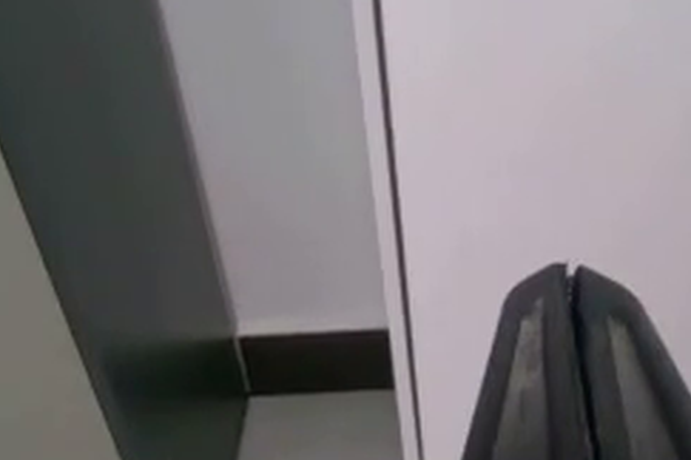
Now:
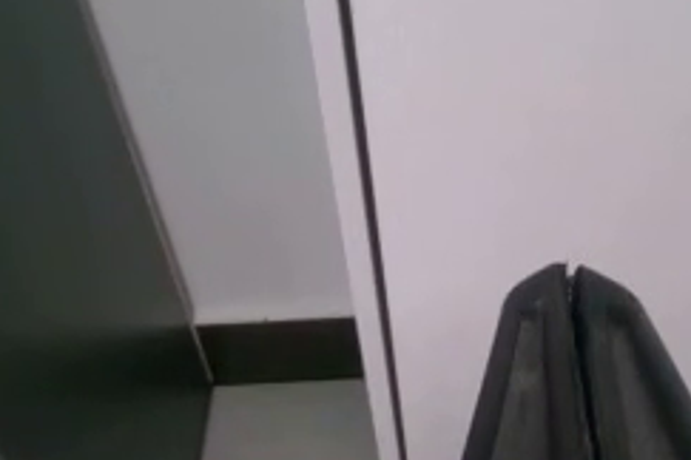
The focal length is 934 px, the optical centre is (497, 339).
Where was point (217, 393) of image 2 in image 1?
[252, 403]
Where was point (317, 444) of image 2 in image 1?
[338, 441]
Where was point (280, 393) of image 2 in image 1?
[306, 403]
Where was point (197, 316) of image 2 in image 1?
[240, 328]
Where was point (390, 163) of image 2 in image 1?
[402, 105]
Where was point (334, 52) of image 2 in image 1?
[365, 22]
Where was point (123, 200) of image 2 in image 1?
[188, 216]
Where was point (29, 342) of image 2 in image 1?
[122, 293]
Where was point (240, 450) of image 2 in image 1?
[272, 446]
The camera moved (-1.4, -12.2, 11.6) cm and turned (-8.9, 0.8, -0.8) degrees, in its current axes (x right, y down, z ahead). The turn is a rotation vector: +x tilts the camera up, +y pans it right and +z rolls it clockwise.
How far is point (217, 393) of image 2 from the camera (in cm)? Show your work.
In image 1: (252, 403)
Lens distortion: small
Without the rotation = (252, 403) rotated by (8.9, -0.8, 0.8) degrees = (238, 254)
Parallax in y = 254 − 393 = -139 px
Pixels from centre = 254 − 339 = -85 px
Depth = (focal length × move down − pixels from centre × move ahead) / parallax = (934 × (-12.2) − (-85) × 11.6) / (-139) = (-11394.8 − (-986)) / (-139) = -10408.8 / (-139) = 74.9 cm
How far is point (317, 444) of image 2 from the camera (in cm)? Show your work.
In image 1: (338, 441)
Lens distortion: small
Without the rotation = (338, 441) rotated by (8.9, -0.8, 0.8) degrees = (325, 293)
Parallax in y = 293 − 444 = -151 px
Pixels from centre = 293 − 339 = -46 px
Depth = (focal length × move down − pixels from centre × move ahead) / parallax = (934 × (-12.2) − (-46) × 11.6) / (-151) = (-11394.8 − (-533.6)) / (-151) = -10861.2 / (-151) = 71.9 cm
